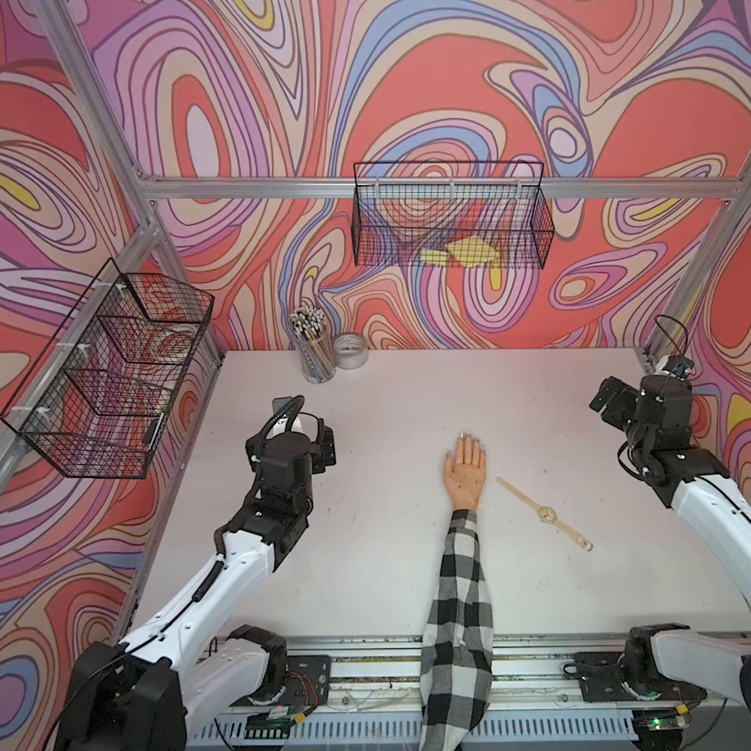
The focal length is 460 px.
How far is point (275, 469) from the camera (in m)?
0.60
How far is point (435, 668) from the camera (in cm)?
72.4
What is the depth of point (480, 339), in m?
1.25
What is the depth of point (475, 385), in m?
1.30
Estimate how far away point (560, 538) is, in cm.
91.3
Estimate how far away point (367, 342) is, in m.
1.24
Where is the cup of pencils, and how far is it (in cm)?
(313, 334), 104.1 cm
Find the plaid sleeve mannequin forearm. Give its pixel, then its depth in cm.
(457, 646), 74.6 cm
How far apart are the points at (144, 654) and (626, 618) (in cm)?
75.9
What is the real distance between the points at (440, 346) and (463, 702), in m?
0.83
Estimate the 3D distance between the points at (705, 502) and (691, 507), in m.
0.02
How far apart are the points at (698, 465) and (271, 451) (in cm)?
54.9
